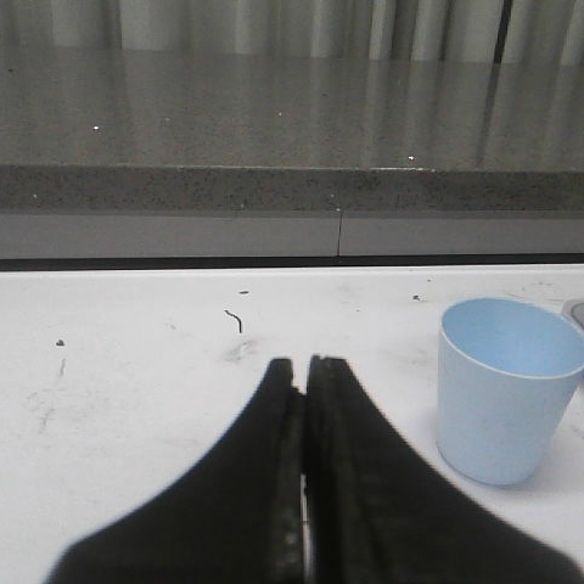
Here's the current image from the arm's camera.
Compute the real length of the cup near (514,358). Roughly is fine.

Approximately 10 centimeters.

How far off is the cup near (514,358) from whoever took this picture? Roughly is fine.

About 35 centimeters from the camera.

